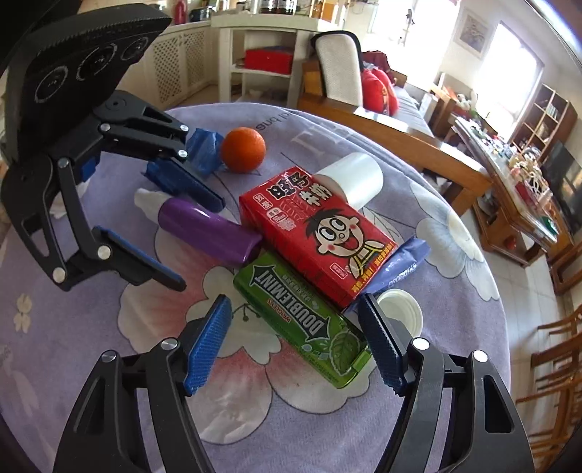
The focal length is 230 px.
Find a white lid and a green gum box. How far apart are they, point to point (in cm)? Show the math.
White lid: at (398, 309), depth ≈ 12.2 cm
Green gum box: at (302, 313), depth ≈ 11.1 cm
Difference across the image ≈ 6.0 cm
Depth difference = 12.2 − 11.1 = 1.1 cm
Total distance = √(difference across the image² + depth difference²) = √(6.0² + 1.1²) = 6.1 cm
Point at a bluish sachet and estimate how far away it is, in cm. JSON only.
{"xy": [403, 261], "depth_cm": 14.1}
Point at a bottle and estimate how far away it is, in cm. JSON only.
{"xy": [207, 233], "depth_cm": 12.8}
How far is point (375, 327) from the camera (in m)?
0.090
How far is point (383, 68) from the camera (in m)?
1.593
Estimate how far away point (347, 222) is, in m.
0.132
